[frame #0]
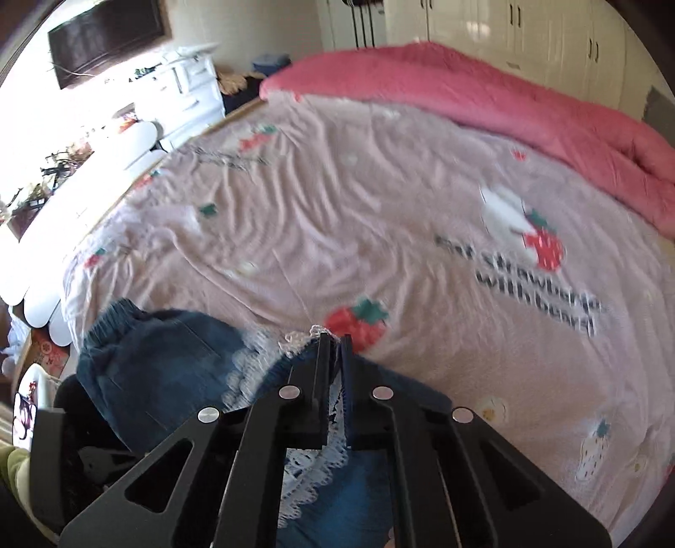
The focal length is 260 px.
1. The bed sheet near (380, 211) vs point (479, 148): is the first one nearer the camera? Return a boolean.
true
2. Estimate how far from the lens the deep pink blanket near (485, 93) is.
41 centimetres
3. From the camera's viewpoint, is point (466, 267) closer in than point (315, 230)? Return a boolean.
true
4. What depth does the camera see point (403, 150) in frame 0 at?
41 centimetres
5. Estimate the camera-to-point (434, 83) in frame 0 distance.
47 centimetres
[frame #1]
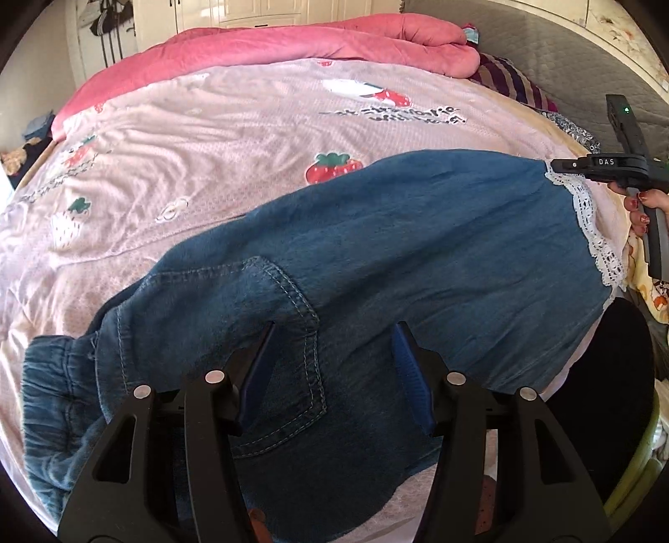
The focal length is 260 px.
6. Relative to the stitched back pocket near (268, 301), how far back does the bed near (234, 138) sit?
14 centimetres
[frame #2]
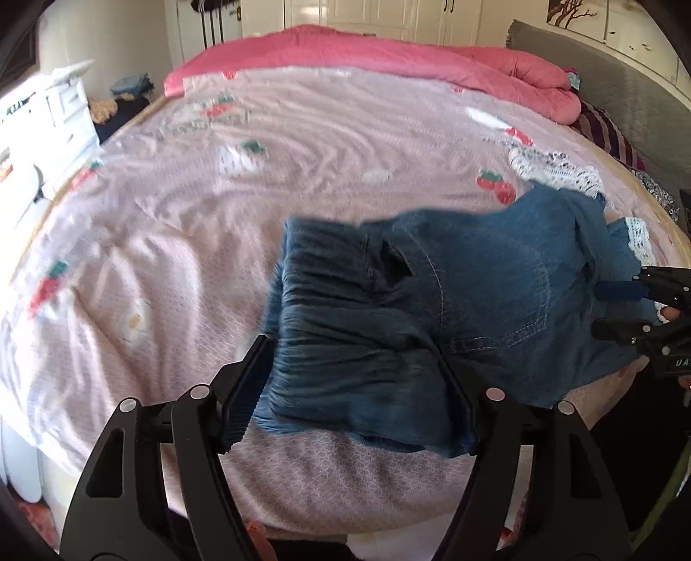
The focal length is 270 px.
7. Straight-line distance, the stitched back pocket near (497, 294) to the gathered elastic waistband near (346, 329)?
9 centimetres
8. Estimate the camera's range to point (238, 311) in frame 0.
27 centimetres
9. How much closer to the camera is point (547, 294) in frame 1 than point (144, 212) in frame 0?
26 centimetres
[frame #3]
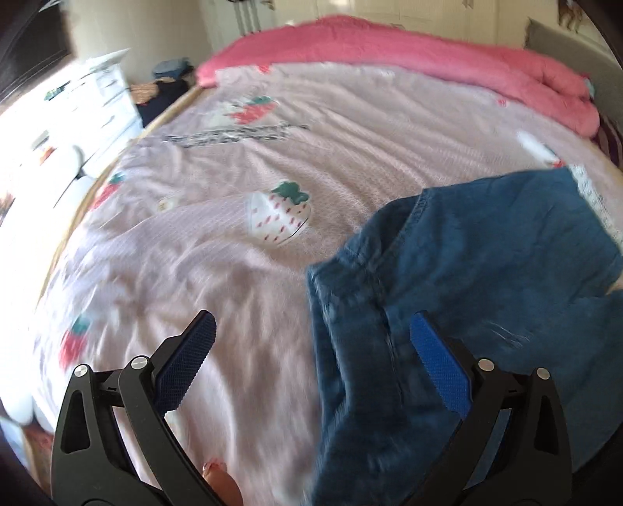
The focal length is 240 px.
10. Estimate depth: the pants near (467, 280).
15 centimetres
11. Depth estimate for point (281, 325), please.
16 centimetres
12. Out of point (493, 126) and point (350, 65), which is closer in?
point (493, 126)
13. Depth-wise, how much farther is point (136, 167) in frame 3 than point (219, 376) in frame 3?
16 centimetres
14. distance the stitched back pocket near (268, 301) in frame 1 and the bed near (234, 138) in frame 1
23 centimetres
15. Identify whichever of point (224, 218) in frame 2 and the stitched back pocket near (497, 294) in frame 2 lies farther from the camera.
point (224, 218) in frame 2
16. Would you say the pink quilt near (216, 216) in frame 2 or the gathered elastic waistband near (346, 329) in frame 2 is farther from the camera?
the pink quilt
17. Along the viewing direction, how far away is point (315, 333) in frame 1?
12 centimetres
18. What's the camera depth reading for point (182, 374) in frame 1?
10 centimetres
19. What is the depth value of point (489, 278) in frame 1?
15 centimetres
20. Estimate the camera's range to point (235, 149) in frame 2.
27 centimetres
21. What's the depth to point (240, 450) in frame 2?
11 centimetres
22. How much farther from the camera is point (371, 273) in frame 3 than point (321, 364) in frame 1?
5 centimetres
